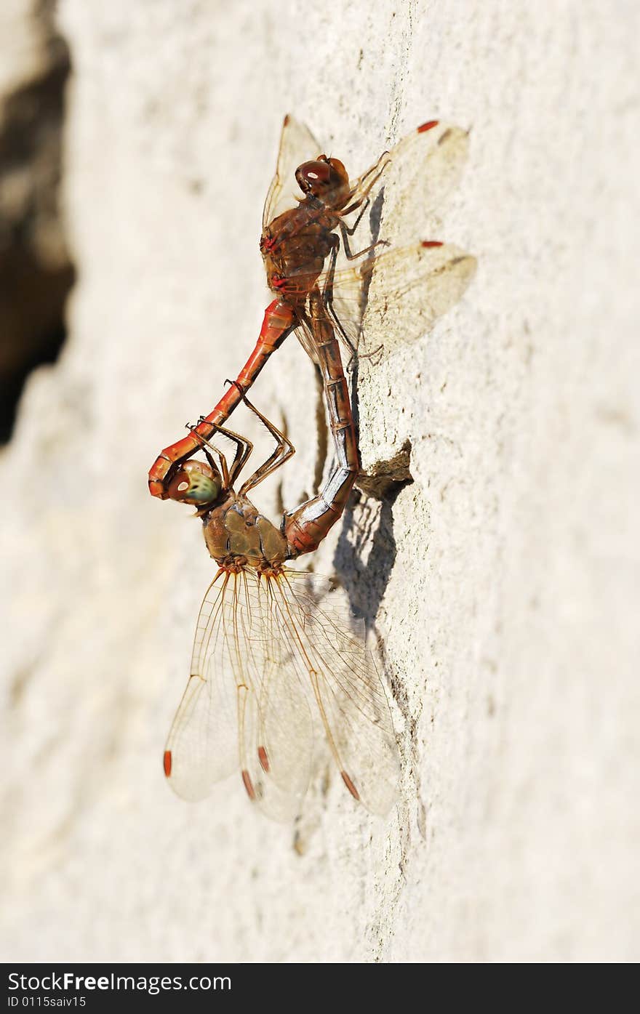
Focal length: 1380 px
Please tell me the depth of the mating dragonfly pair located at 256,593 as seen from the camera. approx. 16.0 cm
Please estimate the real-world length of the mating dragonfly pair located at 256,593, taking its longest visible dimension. approx. 7.7 cm
